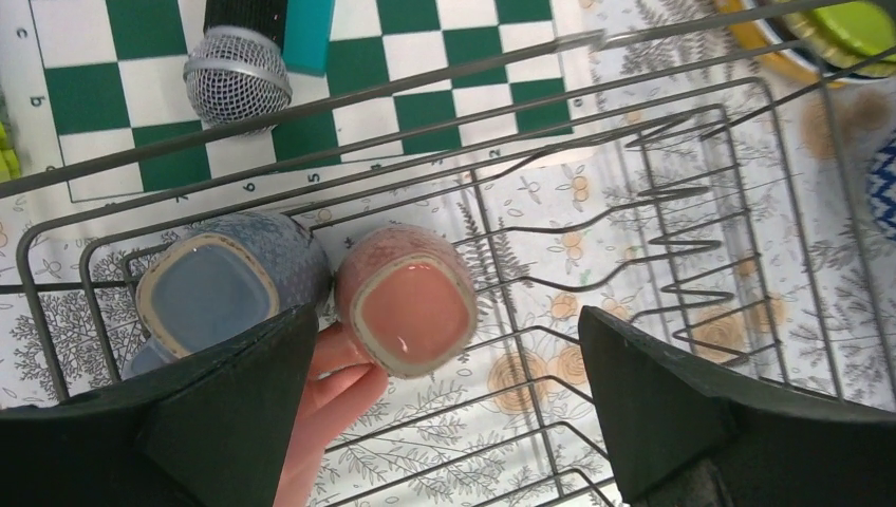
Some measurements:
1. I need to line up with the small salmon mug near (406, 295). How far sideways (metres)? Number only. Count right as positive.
-0.014
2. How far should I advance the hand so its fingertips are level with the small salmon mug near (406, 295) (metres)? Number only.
0.014
